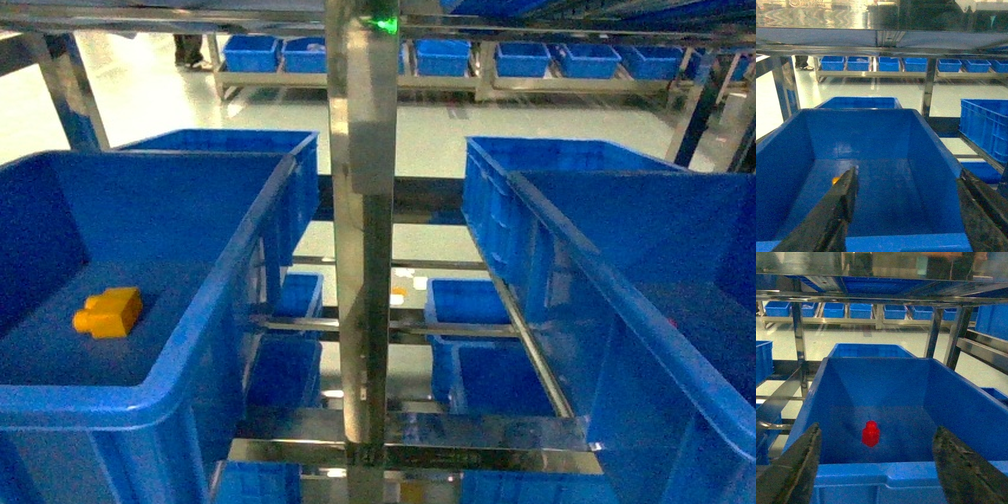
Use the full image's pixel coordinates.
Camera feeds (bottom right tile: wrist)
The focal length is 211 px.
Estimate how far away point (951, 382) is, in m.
0.527
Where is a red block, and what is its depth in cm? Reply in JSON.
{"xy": [870, 433], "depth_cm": 49.8}
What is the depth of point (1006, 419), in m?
0.340
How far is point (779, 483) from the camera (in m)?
0.064
